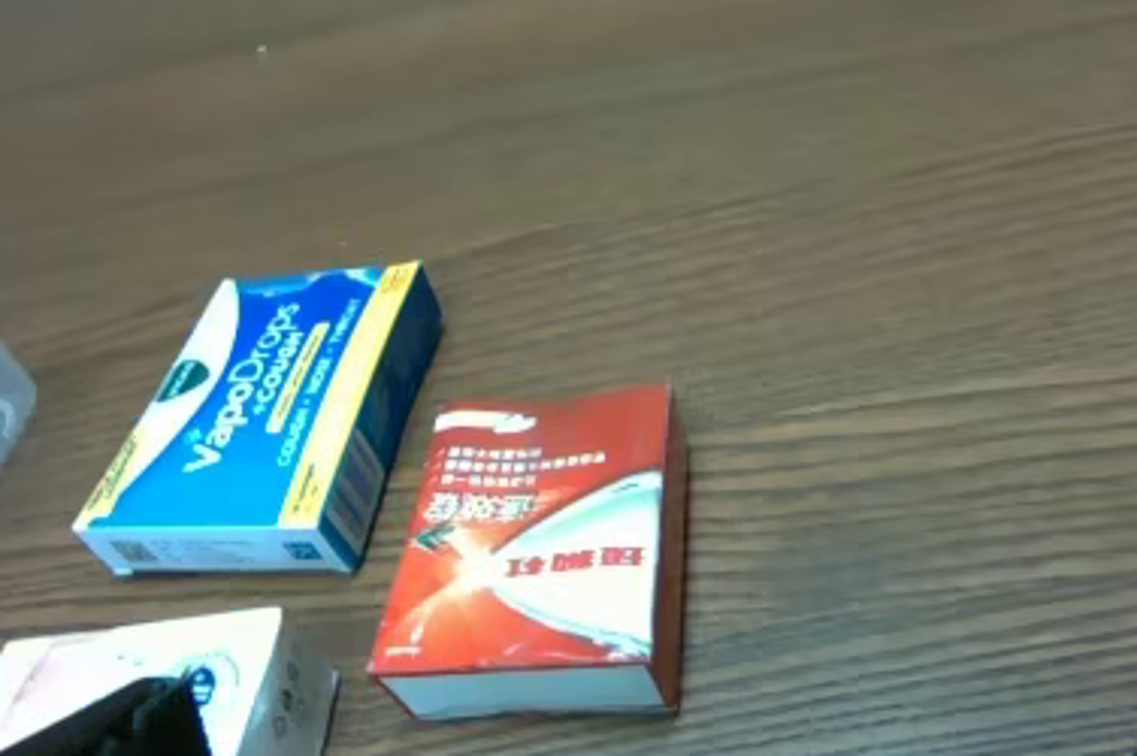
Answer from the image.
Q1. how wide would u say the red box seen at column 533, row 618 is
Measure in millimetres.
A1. 73 millimetres

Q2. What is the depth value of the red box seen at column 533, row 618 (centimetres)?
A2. 23.7 centimetres

